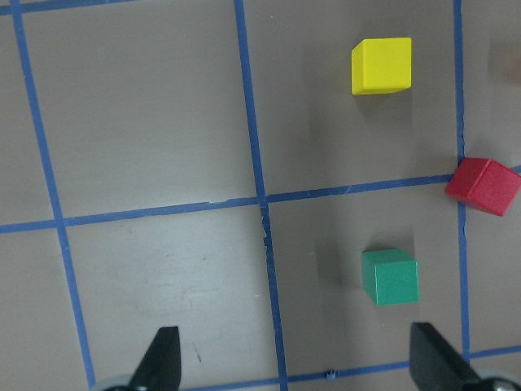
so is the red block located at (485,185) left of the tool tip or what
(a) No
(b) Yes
(a) No

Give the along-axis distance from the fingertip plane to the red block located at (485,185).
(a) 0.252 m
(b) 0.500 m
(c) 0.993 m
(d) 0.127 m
(a) 0.252 m

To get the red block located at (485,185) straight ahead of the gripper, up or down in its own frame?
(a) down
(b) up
(b) up

